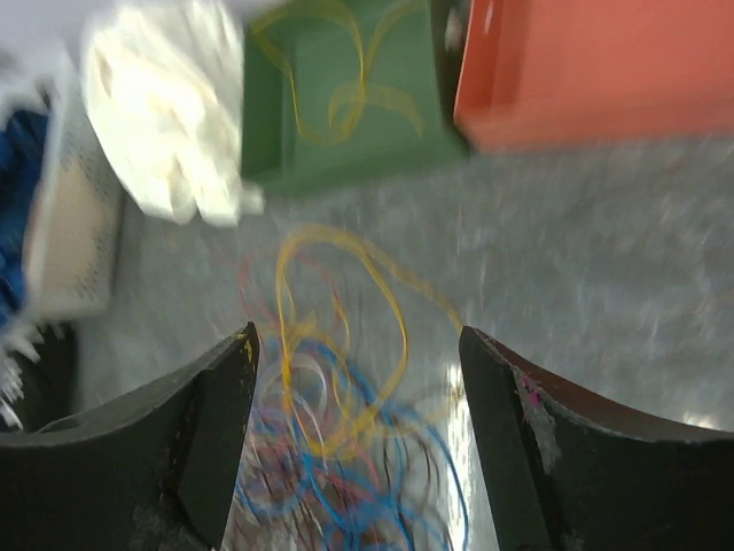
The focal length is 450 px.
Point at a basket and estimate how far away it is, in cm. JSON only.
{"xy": [72, 232], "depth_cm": 52.6}
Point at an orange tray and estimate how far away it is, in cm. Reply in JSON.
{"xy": [559, 71], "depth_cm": 33.0}
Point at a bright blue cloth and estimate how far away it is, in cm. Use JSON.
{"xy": [24, 134], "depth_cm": 53.3}
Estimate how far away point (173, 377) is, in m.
0.102
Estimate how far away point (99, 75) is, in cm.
49.8
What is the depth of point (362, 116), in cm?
41.7
